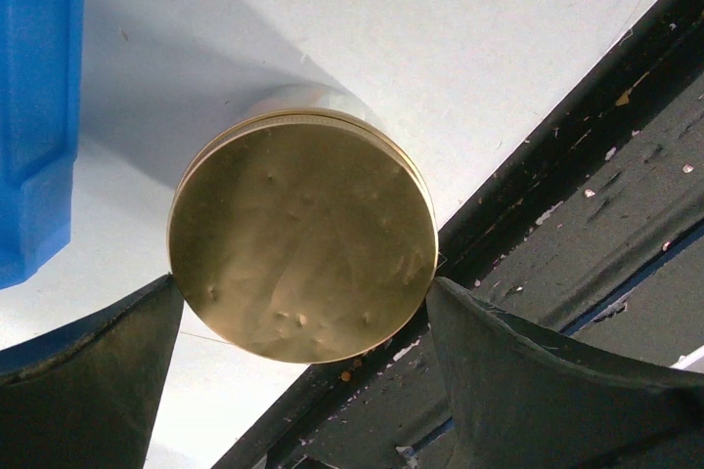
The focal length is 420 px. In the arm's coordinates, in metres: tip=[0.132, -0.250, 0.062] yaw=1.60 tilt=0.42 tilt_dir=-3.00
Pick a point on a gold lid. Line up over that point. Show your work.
Gold lid: pixel (302, 234)
Spot straight below the gripper: (302, 285)
Error right in the image ≈ 0.001 m
Error up in the image ≈ 0.027 m
Image right, in the arm's axes = (cos(yaw), sin(yaw)) = (cos(1.60), sin(1.60)) = (-0.029, 1.000)
Image up, in the arm's axes = (-sin(yaw), cos(yaw)) = (-1.000, -0.029)
Move = error right × image right + error up × image up = 0.001 × (-0.029, 1.000) + 0.027 × (-1.000, -0.029) = (-0.027, 0.000) m
Goal = tip + move = (0.132, -0.250) + (-0.027, 0.000) = (0.105, -0.250) m
Length of the move = √((-0.027)² + 0.000²) = 0.027 m
Lined up before the move (within 0.02 m)? 0.027 ≥ 0.02, so no
